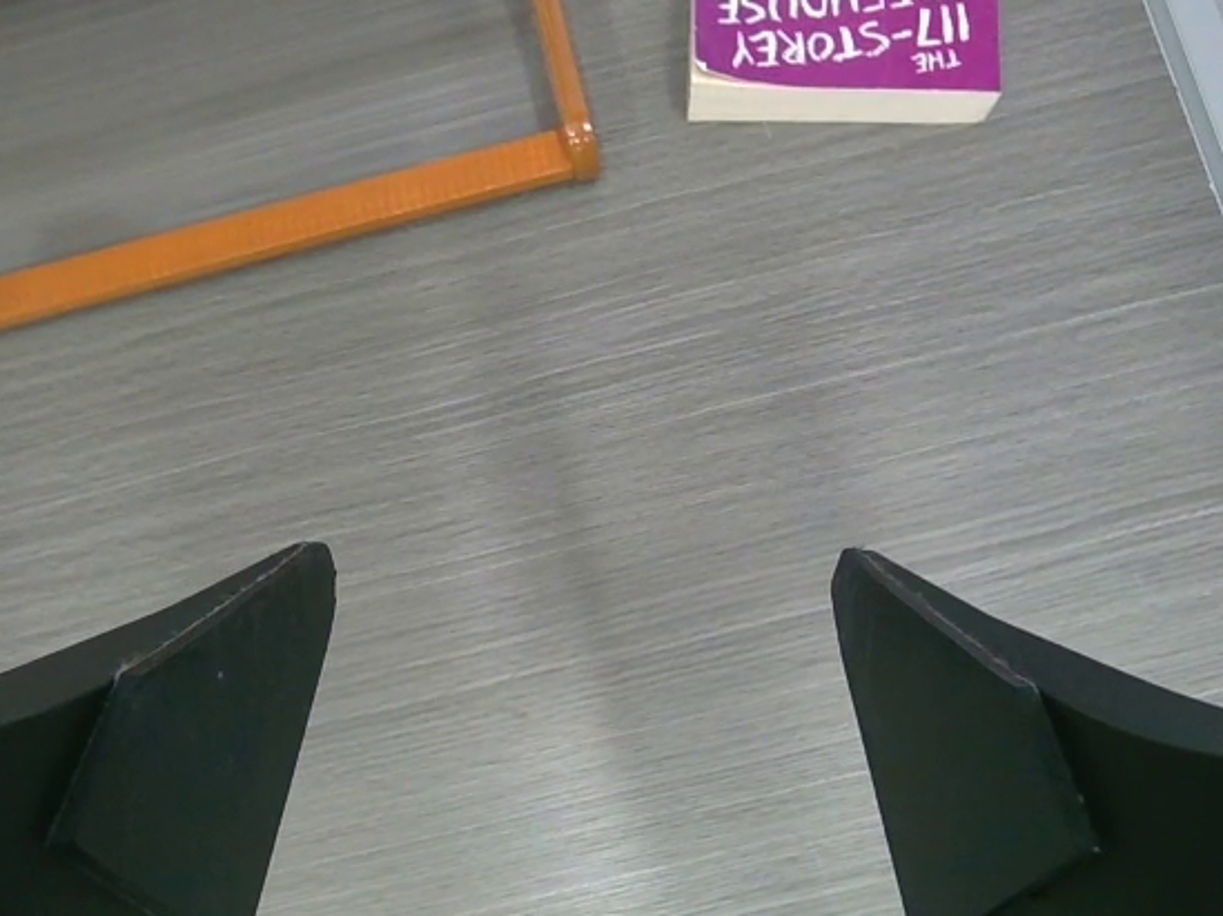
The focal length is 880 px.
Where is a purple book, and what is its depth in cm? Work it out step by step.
Position in the image: (820, 23)
Endpoints: (693, 26), (999, 26)
Size in the image = 999 - 693 = 306 px
True size ≈ 12.8 cm
Depth = focal length * true size / size in the image = 880 * 12.8 / 306 = 36.8 cm
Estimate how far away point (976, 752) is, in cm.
9.5
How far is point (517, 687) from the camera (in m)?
0.349
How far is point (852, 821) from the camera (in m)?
0.332
